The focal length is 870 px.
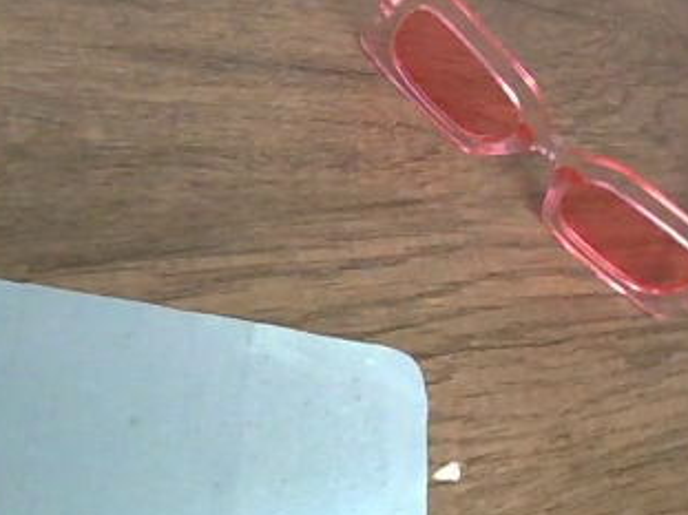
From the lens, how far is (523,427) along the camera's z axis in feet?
0.857

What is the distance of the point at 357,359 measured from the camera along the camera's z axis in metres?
0.247

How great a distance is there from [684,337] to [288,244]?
5.82 inches

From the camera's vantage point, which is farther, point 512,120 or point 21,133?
point 512,120

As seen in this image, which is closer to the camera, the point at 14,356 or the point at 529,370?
the point at 14,356

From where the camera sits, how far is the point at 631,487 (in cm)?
26.9

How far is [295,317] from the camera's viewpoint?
0.244 metres

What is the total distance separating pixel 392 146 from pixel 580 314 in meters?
0.083

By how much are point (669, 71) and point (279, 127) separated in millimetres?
190

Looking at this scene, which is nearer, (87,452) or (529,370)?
(87,452)

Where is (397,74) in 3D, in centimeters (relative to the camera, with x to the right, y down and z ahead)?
(1.8, -6.4, 29.5)

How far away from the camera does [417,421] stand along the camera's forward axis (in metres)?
0.247

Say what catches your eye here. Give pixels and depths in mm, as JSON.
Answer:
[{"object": "cloth", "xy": [140, 487], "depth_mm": 211}, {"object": "sunglasses", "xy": [629, 233], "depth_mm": 312}]

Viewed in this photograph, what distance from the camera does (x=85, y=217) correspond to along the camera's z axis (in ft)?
0.754

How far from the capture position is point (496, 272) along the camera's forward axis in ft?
0.917

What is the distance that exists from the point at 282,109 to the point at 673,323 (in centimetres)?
15.5

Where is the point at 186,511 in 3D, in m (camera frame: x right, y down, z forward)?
(-0.037, 0.059, 0.213)

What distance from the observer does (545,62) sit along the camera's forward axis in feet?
1.084
